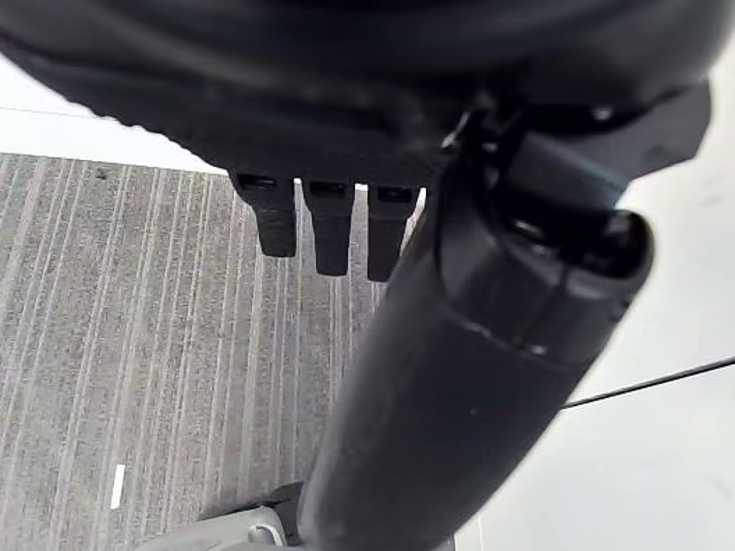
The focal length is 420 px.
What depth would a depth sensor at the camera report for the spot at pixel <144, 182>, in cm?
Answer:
71.7 centimeters
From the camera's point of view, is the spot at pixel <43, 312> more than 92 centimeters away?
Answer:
no
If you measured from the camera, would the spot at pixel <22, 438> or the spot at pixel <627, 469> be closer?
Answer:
the spot at pixel <627, 469>
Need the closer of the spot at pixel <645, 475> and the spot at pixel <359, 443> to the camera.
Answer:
the spot at pixel <359, 443>
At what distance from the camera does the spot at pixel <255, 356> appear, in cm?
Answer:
62.7 centimeters
